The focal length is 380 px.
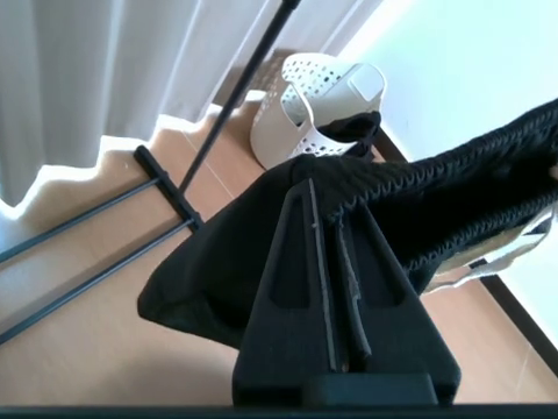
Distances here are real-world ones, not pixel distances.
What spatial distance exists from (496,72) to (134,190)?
132.8 centimetres

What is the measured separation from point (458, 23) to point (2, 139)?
146.2 centimetres

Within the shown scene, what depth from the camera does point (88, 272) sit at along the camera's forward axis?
978mm

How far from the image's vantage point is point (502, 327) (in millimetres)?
1635

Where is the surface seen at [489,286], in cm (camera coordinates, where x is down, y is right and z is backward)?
(35.3, 96.4, -168.2)

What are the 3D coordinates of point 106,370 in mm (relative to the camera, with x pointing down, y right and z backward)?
(377, -403, -896)

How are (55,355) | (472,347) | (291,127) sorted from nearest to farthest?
(55,355) < (291,127) < (472,347)

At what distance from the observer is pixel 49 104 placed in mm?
803

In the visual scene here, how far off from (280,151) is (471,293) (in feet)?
3.580

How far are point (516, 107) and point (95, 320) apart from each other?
1.540 metres

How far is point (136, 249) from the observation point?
1.055 meters

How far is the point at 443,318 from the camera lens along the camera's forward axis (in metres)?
1.500

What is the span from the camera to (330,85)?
1.353 metres

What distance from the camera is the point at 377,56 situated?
1.631 m

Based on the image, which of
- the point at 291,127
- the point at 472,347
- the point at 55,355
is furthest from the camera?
the point at 472,347

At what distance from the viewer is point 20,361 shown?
0.837 metres

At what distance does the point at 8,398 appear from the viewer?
0.806 meters

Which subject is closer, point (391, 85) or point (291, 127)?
point (291, 127)

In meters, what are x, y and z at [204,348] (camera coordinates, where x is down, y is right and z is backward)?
(0.373, -0.200, -1.022)

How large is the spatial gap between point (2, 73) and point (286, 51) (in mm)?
866

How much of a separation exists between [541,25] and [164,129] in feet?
4.247

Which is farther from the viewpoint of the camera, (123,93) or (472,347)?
(472,347)

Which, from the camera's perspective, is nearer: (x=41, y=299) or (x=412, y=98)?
(x=41, y=299)
